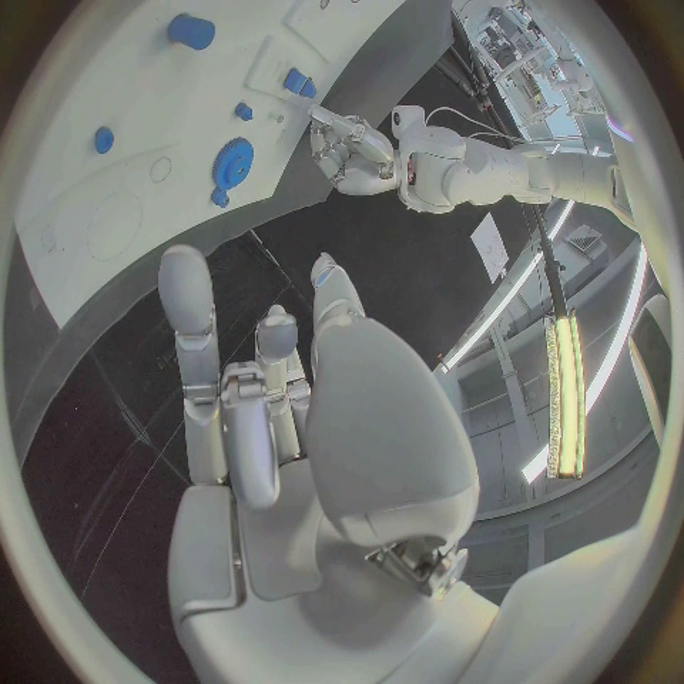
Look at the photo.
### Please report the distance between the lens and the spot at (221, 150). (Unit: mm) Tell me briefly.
Relative to the camera, the spot at (221, 150) sits at a depth of 164 mm.

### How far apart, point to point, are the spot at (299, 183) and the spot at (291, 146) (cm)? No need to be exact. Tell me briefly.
A string stretched from the spot at (299, 183) to the spot at (291, 146) would measure 16 cm.

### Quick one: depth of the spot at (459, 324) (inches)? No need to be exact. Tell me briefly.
In this image, the depth of the spot at (459, 324) is roughly 41 in.

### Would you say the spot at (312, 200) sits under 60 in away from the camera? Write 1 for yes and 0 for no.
1

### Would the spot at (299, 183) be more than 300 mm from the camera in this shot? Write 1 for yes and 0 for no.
1

